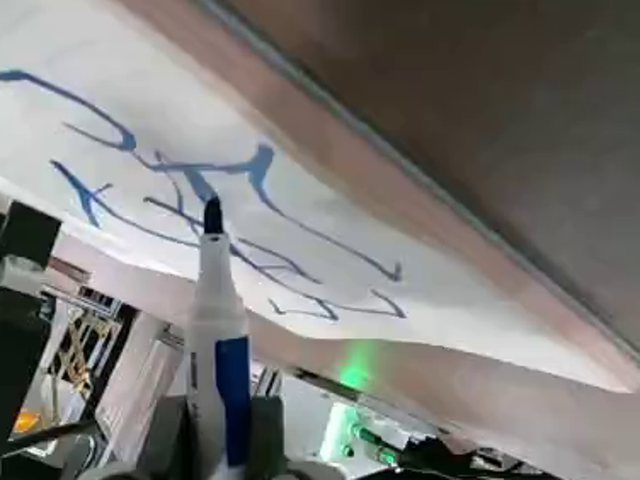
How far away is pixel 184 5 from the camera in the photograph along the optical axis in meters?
0.074

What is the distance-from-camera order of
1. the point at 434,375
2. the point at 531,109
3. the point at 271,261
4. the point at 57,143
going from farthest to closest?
the point at 434,375, the point at 271,261, the point at 57,143, the point at 531,109

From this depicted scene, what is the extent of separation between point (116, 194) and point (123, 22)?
0.090 metres

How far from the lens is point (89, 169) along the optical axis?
0.483ft

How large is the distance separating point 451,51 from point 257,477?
0.259ft

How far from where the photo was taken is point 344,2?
69mm

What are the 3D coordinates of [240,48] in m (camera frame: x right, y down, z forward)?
(-0.010, -0.024, 0.080)

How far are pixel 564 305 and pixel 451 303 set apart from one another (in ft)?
0.077

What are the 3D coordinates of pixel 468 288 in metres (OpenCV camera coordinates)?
(0.029, 0.009, 0.134)

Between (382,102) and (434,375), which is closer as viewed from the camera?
(382,102)

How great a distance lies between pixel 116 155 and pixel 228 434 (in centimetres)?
6.4

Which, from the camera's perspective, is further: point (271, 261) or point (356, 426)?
point (356, 426)

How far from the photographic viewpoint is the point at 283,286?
7.69 inches

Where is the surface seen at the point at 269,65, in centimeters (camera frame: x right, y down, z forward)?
(-0.6, -2.2, 8.3)

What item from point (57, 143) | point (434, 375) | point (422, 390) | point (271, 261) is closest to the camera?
point (57, 143)

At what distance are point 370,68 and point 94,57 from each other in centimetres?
3.9

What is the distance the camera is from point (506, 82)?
0.239 ft

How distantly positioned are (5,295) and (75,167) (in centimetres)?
11.6

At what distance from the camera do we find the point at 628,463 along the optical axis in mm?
368

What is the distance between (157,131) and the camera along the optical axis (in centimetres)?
11.0

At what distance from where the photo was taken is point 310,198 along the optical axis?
0.115 metres

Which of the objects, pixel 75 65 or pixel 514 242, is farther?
pixel 514 242

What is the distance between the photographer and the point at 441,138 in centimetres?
9.1
